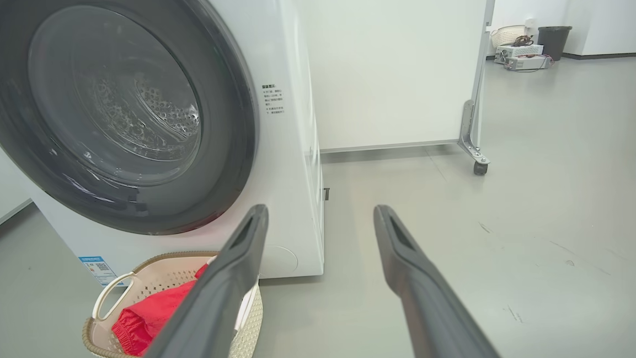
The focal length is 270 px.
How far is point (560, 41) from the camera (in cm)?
233.8
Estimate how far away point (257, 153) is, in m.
0.452
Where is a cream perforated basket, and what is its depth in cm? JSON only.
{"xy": [169, 269], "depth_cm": 57.9}
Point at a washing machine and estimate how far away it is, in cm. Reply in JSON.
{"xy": [140, 85], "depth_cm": 44.0}
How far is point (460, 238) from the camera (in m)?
0.709
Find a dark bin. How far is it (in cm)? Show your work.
Location: (551, 34)
Opposite edges: (538, 43), (565, 43)
Size in the image = 565 − 538 = 27 px
Physical size ≈ 23.2 cm
Depth = focal length × physical size ÷ size in the image = 270 × 23.2 ÷ 27 = 232.0 cm
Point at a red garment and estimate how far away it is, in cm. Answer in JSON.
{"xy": [142, 320], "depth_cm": 47.8}
